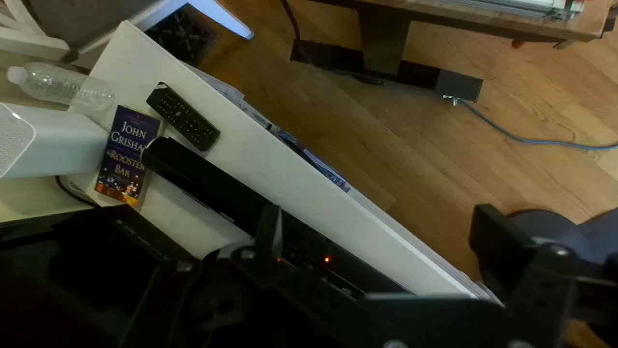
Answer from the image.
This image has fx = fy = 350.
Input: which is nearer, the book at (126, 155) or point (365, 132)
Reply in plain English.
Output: The book at (126, 155), by the look of it.
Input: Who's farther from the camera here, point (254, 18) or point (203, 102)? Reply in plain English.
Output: It's point (254, 18).
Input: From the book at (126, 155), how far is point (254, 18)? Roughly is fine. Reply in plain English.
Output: approx 84 centimeters
